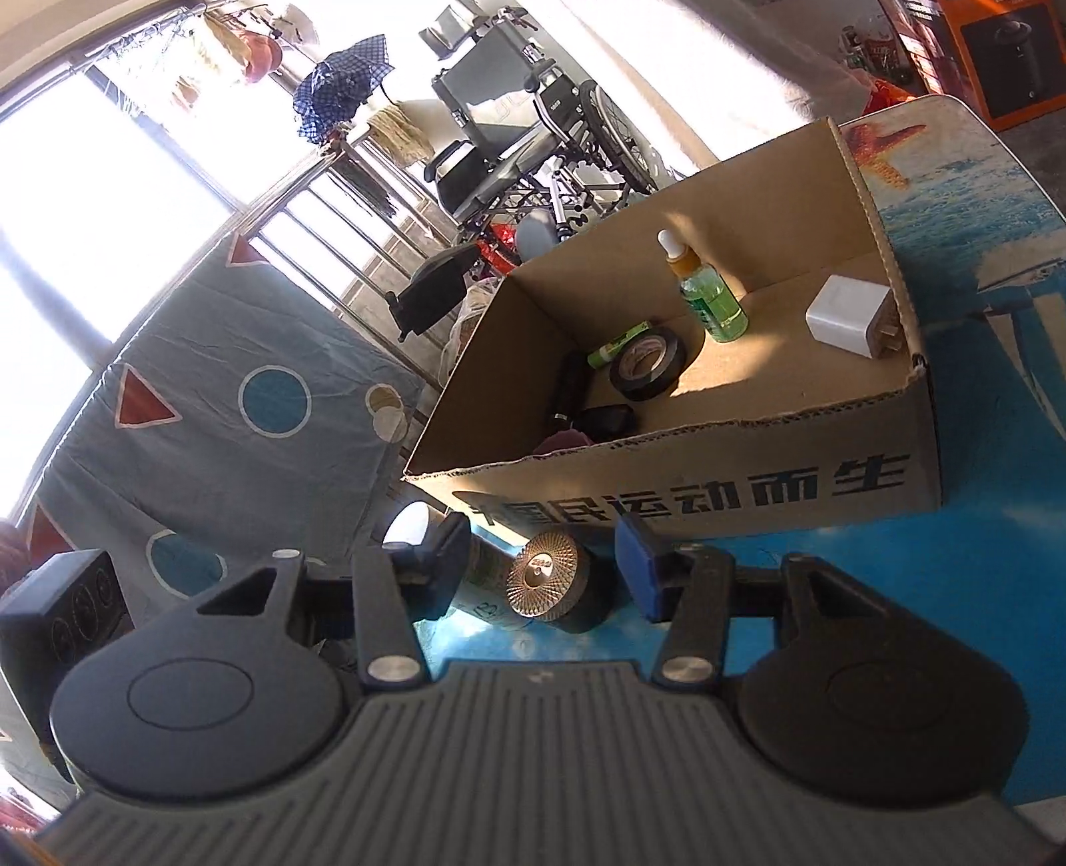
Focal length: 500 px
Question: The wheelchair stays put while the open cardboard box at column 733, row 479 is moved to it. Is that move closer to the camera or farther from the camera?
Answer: farther

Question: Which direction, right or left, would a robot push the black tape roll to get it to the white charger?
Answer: right

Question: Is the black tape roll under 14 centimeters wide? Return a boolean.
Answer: true

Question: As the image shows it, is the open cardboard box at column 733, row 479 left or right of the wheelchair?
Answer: right

